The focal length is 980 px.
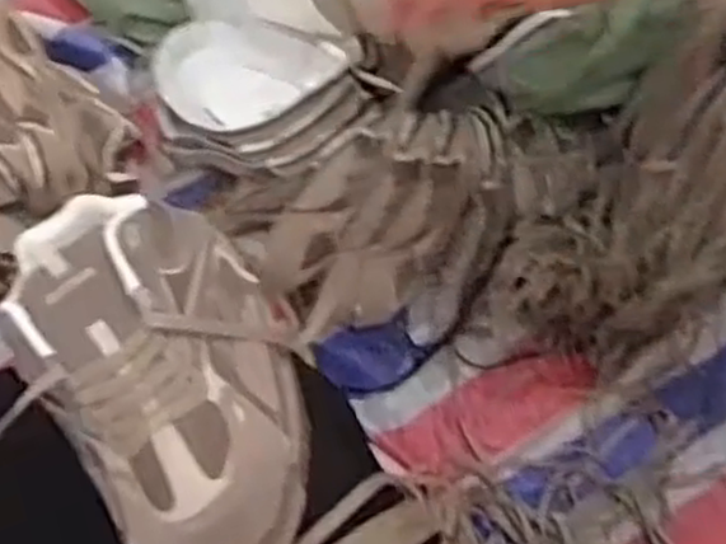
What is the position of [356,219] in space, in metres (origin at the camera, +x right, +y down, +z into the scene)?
(-0.006, -0.050, 0.911)

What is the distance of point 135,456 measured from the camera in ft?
1.792

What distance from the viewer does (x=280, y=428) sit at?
559 mm

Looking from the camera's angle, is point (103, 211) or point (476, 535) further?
point (476, 535)

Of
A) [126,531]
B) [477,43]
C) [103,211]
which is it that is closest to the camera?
[126,531]

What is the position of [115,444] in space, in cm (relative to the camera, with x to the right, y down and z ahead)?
(-13.8, 9.5, 55.1)

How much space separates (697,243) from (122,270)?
0.531 m

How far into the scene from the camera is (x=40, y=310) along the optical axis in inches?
22.20

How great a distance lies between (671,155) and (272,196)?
0.364m

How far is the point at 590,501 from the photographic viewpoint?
93.2 centimetres

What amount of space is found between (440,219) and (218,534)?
18.03 inches

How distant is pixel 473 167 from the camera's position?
2.982 ft

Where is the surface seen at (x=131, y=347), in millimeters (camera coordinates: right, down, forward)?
(-131, 42, 559)

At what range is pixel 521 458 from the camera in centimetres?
94.1

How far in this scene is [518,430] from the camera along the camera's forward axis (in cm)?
95.0

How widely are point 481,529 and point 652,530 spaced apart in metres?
0.165

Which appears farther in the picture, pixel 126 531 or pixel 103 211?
pixel 103 211

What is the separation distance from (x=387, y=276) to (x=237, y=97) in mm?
256

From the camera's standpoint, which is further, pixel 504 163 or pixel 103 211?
pixel 504 163

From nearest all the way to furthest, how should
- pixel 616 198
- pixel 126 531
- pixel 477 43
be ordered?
pixel 126 531
pixel 477 43
pixel 616 198

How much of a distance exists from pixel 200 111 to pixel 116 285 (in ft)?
1.577

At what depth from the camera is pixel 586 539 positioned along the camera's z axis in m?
0.915

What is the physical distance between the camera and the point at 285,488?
0.544 meters
